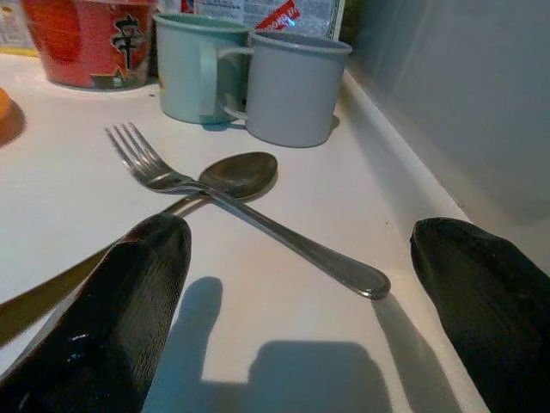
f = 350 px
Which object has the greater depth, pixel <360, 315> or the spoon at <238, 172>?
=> The spoon at <238, 172> is deeper.
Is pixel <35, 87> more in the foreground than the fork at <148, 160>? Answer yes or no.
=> No
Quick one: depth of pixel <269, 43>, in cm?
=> Roughly 24.5 cm.
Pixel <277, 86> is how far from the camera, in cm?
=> Approximately 25.8 cm.
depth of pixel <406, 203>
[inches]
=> About 7.5 in.
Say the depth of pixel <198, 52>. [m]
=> Roughly 0.260 m from the viewpoint.
